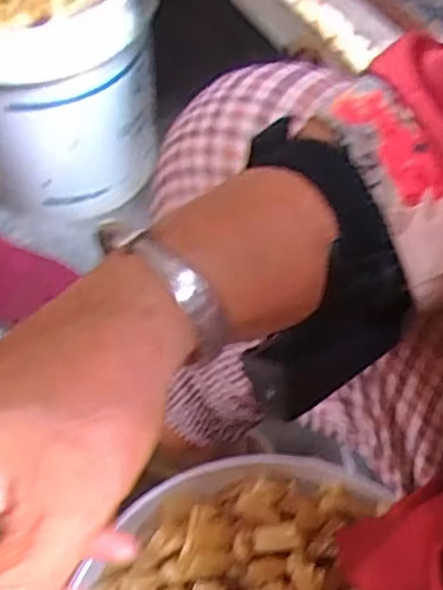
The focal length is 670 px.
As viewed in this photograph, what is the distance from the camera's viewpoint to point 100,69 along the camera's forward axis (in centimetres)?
66.5

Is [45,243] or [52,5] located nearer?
[52,5]

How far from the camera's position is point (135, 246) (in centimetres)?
20.4

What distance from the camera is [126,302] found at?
192 millimetres

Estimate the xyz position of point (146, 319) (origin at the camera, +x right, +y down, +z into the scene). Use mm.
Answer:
(-21, 8, 192)

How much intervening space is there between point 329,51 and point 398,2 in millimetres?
56

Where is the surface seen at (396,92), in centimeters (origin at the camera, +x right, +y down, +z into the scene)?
(6.1, -6.9, 24.4)

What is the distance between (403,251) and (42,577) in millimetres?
161

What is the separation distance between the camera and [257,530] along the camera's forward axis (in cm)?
39.1

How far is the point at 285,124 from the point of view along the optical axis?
25.6 centimetres

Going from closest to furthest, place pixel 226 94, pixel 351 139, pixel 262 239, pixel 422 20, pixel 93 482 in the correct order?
pixel 93 482 → pixel 262 239 → pixel 351 139 → pixel 226 94 → pixel 422 20

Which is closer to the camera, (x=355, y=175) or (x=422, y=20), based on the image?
(x=355, y=175)

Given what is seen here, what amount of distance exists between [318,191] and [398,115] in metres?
0.04

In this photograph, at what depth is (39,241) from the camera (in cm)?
82.6

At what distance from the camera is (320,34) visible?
469 millimetres

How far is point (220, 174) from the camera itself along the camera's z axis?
303mm

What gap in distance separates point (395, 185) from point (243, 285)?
67 millimetres

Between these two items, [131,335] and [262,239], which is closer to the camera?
[131,335]

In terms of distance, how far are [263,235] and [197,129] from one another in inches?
4.45

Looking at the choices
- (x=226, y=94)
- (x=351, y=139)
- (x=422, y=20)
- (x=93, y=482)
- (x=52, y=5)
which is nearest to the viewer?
(x=93, y=482)

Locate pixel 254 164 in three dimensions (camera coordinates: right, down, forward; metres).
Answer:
(0.012, -0.046, 0.249)

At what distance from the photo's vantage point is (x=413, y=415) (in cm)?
32.1

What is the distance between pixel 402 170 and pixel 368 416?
13.6cm
